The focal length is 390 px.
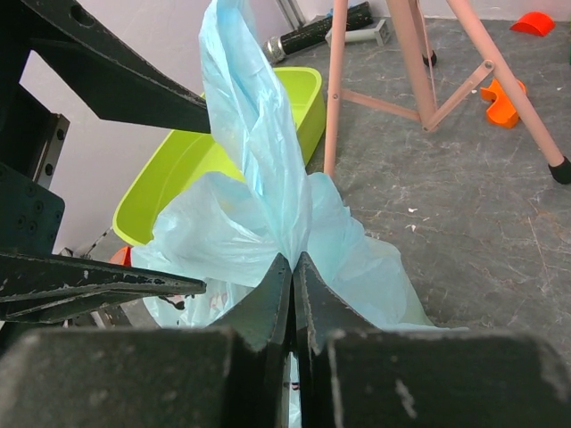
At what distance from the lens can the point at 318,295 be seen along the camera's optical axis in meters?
0.10

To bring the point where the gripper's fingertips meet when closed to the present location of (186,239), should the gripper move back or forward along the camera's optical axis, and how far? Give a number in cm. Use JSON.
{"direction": "forward", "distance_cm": 5.6}

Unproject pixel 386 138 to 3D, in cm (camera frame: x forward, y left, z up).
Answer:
(54.3, -14.4, 10.7)

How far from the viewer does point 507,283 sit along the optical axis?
0.36 m

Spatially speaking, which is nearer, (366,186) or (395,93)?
(366,186)

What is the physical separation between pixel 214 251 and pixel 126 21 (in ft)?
2.24

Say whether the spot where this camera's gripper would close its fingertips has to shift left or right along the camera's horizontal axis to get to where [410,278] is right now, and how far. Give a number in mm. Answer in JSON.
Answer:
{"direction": "right", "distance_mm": 131}

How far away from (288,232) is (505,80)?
32.2 cm

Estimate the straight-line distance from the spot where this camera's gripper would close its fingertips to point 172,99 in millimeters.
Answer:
96

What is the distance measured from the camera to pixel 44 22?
5.88 inches

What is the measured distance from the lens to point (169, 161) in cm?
68.5

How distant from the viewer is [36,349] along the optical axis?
3.3 centimetres

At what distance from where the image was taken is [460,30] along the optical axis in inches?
23.62

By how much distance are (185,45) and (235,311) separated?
0.82 meters

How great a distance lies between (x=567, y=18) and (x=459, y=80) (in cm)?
15.7

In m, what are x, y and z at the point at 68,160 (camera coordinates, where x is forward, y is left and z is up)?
(0.738, 0.411, 0.102)

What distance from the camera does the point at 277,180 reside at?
119 mm

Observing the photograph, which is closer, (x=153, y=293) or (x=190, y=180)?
(x=153, y=293)

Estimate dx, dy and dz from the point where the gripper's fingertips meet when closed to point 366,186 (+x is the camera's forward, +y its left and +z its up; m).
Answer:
(0.361, -0.104, 0.054)

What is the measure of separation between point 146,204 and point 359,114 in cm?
38.0

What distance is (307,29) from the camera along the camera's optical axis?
754mm

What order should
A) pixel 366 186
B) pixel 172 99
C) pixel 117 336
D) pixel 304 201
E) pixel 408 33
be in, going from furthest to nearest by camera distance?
pixel 366 186 > pixel 408 33 > pixel 172 99 > pixel 304 201 > pixel 117 336

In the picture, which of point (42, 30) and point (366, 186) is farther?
point (366, 186)

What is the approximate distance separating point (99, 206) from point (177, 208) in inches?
26.43

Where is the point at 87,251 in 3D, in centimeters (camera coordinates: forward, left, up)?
(77.0, 39.1, -7.3)

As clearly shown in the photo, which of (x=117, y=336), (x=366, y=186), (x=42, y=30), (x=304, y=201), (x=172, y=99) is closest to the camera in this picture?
(x=117, y=336)

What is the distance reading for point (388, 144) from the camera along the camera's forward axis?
53.5 cm
